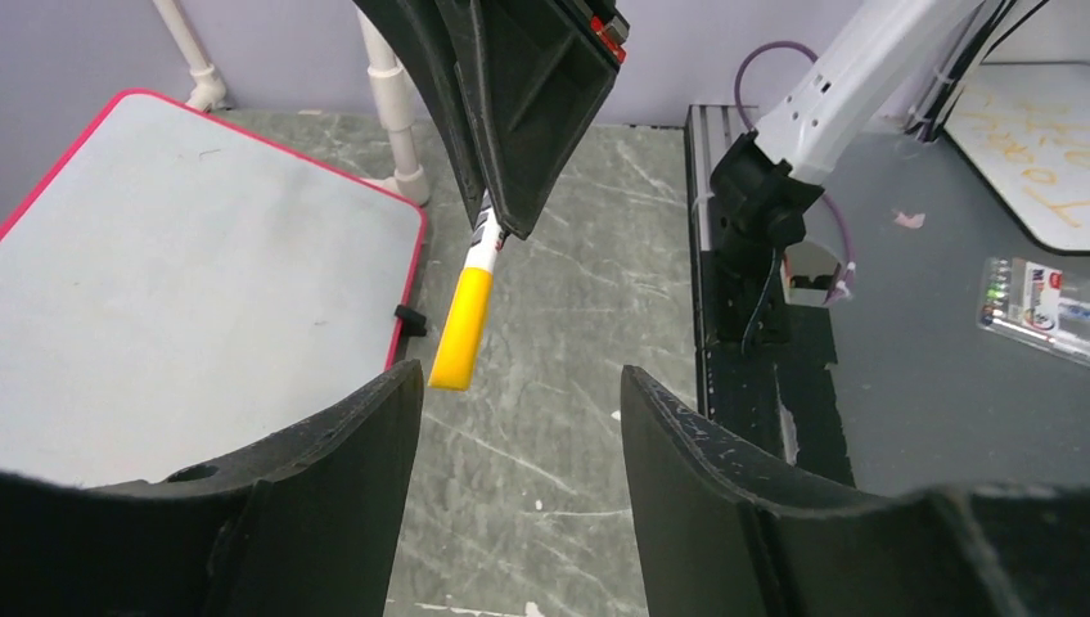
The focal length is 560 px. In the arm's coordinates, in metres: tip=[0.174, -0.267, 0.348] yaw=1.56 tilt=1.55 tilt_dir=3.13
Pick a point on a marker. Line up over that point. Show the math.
Marker: pixel (463, 330)
Where the gripper would land: (559, 611)
Error right in the picture ≈ -0.019 m
Error up in the picture ≈ 0.021 m
Picture right, in the arm's axes = (cos(yaw), sin(yaw)) = (cos(1.56), sin(1.56)) = (0.011, 1.000)
Picture up, in the arm's axes = (-sin(yaw), cos(yaw)) = (-1.000, 0.011)
Move = error right × picture right + error up × picture up = -0.019 × (0.011, 1.000) + 0.021 × (-1.000, 0.011) = (-0.021, -0.019) m
Goal = tip + move = (0.174, -0.267) + (-0.021, -0.019) = (0.153, -0.286) m
Distance to move = √((-0.021)² + (-0.019)²) = 0.028 m
Lined up already (within 0.02 m)? 0.028 ≥ 0.02, so no
